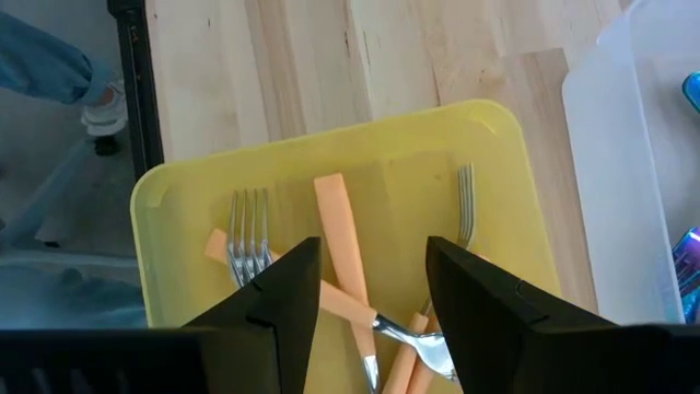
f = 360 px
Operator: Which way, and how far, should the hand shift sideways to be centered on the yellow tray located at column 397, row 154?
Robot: 0.8 inches right
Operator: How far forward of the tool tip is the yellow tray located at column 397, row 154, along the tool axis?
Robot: 4.9 inches
